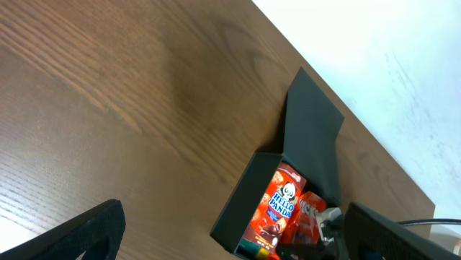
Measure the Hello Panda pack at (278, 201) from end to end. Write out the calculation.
Actual size: about 13.9 cm
Edges: (258, 244), (294, 170)
Size in the image = sqrt((294 - 258)^2 + (244 - 170)^2) = 82 px
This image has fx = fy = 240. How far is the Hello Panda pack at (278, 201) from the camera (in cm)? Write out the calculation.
Distance = focal length * actual size / size in the image = 240 * 13.9 / 82 = 40.7 cm
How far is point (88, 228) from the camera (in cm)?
7.4
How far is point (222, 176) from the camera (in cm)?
44.5
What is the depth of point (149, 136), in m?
0.379
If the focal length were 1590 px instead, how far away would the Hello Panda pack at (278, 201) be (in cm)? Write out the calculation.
Distance = focal length * actual size / size in the image = 1590 * 13.9 / 82 = 269.5 cm
